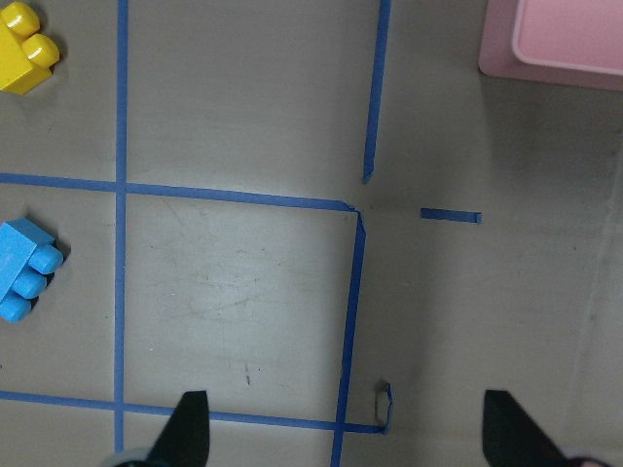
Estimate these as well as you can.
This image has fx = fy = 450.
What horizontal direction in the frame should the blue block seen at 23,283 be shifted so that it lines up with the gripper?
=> right
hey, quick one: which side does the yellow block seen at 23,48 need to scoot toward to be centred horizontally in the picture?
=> right
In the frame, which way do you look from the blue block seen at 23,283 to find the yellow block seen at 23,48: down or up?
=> up
